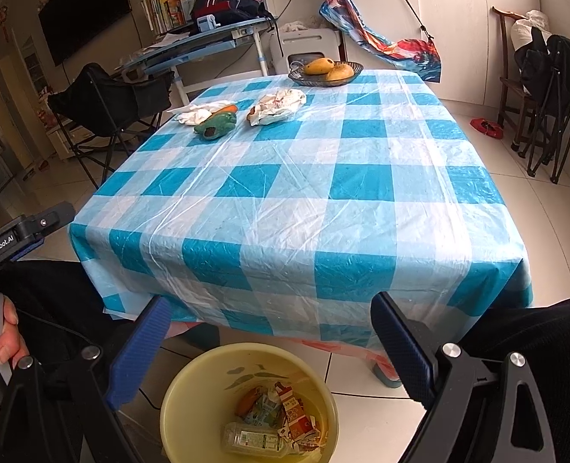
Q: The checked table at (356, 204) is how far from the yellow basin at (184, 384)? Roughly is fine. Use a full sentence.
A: The segment joining the yellow basin at (184, 384) and the checked table at (356, 204) has a length of 0.30 meters.
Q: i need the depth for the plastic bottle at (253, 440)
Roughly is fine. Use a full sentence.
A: The plastic bottle at (253, 440) appears at a camera distance of 0.32 meters.
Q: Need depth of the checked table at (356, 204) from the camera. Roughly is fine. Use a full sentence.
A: The distance from the camera to the checked table at (356, 204) comes out to 0.20 meters.
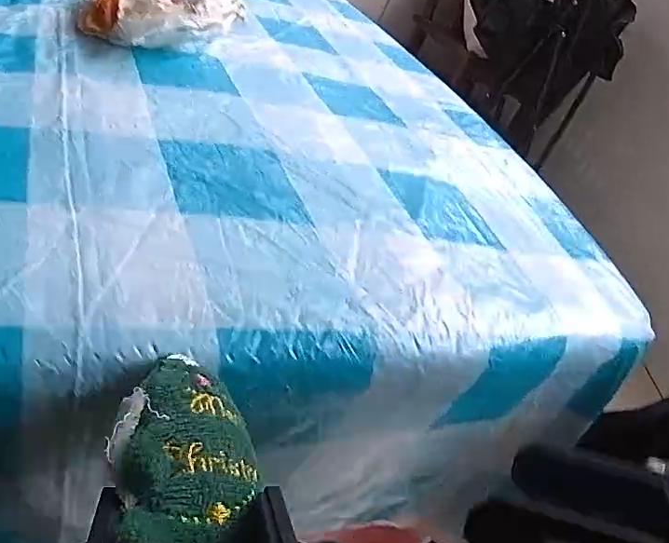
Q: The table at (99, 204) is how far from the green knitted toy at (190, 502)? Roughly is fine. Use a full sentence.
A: The segment joining the green knitted toy at (190, 502) and the table at (99, 204) has a length of 0.12 meters.
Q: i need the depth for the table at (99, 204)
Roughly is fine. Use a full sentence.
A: The table at (99, 204) appears at a camera distance of 0.18 meters.
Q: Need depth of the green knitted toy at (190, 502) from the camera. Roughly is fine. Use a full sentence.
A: The distance from the camera to the green knitted toy at (190, 502) comes out to 0.10 meters.
